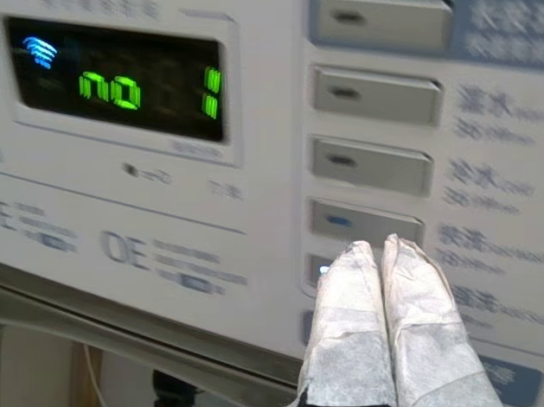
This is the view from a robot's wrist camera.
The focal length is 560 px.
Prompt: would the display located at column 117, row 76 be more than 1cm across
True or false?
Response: true

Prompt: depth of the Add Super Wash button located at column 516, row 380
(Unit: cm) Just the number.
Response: 15.4

